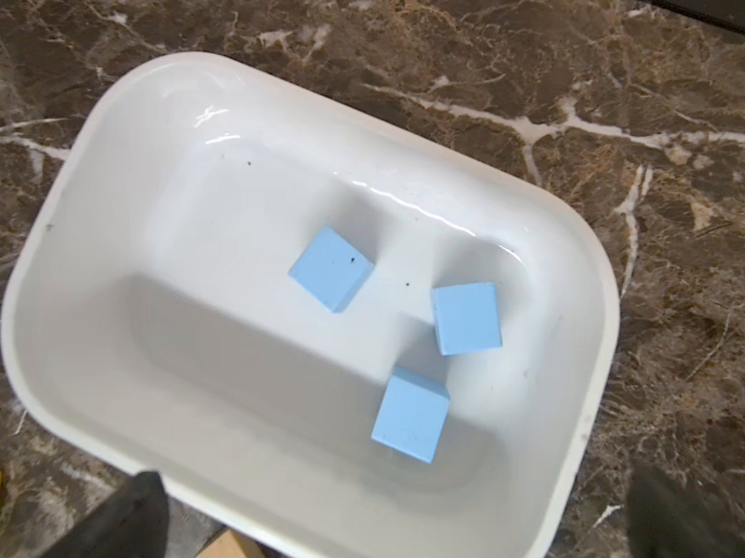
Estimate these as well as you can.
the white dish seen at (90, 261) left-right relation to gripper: left
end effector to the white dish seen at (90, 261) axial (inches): 5.4
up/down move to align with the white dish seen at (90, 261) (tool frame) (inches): 1.2 down
